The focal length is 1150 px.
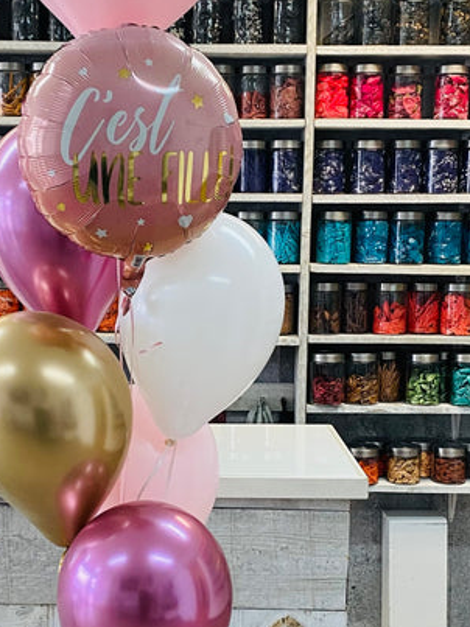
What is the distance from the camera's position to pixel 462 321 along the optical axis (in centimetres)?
370

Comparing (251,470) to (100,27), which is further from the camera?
(251,470)

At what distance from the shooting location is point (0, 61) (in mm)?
3643

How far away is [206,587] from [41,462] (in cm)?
26

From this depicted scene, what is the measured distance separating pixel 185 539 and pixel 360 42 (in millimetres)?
2561

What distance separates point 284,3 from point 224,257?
2.27m

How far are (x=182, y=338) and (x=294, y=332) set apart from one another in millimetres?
2295

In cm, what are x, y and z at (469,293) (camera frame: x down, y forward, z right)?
(-6, 371, 75)

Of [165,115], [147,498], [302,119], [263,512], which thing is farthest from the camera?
[302,119]

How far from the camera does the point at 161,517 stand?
1436 mm

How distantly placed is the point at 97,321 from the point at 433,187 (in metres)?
2.25

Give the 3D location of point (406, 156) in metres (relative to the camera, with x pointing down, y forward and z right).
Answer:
(-0.49, 3.68, 0.54)

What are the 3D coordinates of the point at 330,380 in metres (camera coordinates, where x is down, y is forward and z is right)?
(0.22, 3.70, 0.31)

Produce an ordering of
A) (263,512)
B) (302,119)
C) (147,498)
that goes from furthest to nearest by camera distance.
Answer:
(302,119)
(263,512)
(147,498)

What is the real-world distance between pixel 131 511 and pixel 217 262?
34 centimetres

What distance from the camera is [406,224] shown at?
367cm

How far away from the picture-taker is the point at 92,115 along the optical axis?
4.26 ft

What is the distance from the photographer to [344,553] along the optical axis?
2.09 m

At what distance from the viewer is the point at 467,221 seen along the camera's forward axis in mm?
3762

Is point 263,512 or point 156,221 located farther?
point 263,512

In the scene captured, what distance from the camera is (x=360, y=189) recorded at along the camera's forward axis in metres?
3.70

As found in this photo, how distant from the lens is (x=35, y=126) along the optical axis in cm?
134

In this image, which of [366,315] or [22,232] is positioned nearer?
[22,232]
